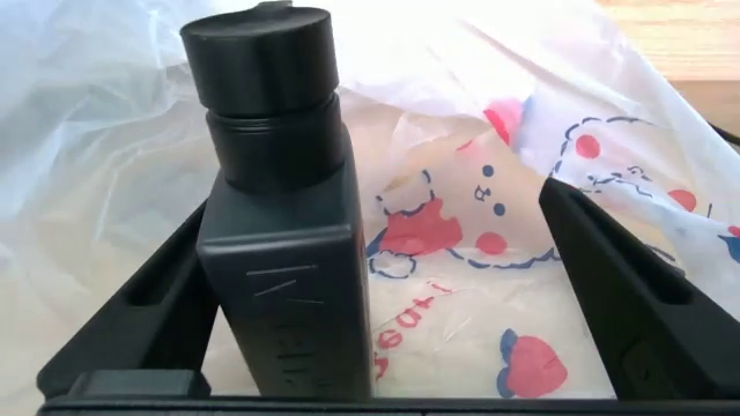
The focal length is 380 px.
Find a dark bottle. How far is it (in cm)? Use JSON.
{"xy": [281, 243], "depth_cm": 7.1}
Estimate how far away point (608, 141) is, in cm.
15.8
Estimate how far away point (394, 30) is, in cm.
18.5
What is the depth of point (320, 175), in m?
0.082
